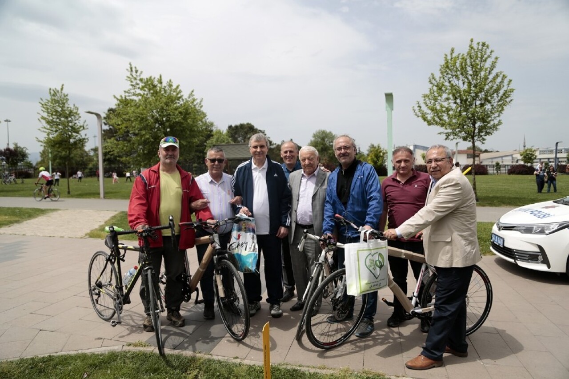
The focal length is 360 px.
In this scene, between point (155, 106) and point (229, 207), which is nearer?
point (229, 207)

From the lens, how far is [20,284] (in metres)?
5.55

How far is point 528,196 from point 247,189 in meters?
17.8

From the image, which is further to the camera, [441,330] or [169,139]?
[169,139]

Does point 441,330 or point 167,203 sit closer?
point 441,330

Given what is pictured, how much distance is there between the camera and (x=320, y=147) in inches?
2704

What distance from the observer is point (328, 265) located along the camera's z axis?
11.8 feet

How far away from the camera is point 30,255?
7.44 metres

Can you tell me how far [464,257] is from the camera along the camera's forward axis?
293cm

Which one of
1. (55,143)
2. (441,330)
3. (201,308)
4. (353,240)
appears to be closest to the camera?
(441,330)

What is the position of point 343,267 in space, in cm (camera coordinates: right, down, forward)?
(62, 82, 378)

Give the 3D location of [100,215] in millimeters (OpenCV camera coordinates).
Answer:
(-6459, 912, 12508)

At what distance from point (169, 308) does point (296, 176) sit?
2.11m

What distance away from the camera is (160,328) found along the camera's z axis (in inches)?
132

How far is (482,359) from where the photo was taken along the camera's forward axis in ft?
10.4

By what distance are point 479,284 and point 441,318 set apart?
96 centimetres

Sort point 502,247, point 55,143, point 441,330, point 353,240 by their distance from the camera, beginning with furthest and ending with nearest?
point 55,143 → point 502,247 → point 353,240 → point 441,330

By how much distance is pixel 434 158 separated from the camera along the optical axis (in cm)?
318

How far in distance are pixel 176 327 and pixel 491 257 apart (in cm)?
572

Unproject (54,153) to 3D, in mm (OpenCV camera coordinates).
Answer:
(-13654, -2128, 21219)

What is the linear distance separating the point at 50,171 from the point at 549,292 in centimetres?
5368

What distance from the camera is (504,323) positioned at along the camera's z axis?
12.8ft

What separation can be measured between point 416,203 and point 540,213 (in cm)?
309
